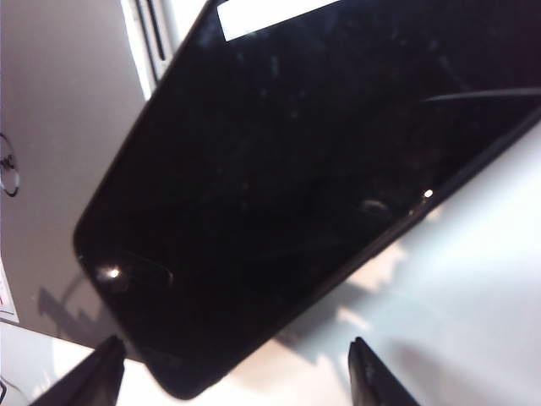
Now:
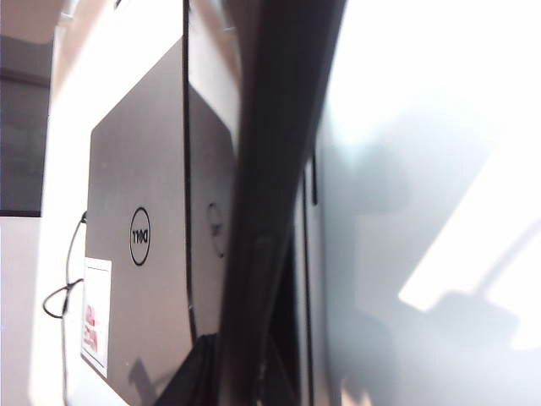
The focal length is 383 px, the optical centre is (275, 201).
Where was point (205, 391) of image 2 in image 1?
on the gripper
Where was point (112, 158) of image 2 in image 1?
out of view
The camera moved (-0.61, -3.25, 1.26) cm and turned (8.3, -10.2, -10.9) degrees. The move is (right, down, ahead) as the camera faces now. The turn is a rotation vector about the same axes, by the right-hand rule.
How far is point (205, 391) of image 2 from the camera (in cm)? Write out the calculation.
In image 1: it moves with the camera, so can't triangulate
Estimated depth ≈ 8.1 cm
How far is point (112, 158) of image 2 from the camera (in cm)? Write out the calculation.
In image 1: out of view, so can't triangulate
Estimated depth ≈ 24.3 cm
